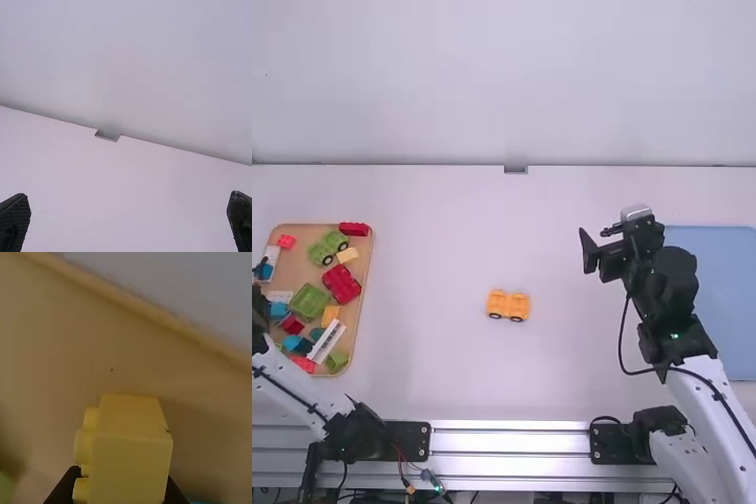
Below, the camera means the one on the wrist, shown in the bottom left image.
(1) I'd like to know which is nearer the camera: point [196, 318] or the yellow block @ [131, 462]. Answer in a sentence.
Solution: Between the yellow block @ [131, 462] and point [196, 318], the nearer to the camera turns out to be the yellow block @ [131, 462].
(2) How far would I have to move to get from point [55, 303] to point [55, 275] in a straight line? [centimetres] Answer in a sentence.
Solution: Measured point to point, point [55, 303] and point [55, 275] are 1.0 cm apart.
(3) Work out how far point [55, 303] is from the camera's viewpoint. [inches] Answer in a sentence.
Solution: The distance between the lens and point [55, 303] is 3.7 in.
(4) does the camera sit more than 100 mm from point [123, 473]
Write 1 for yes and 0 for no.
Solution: 0
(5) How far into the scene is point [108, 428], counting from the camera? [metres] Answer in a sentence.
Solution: The camera is separated from point [108, 428] by 0.065 m.
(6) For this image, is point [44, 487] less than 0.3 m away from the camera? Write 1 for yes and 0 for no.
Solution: 1
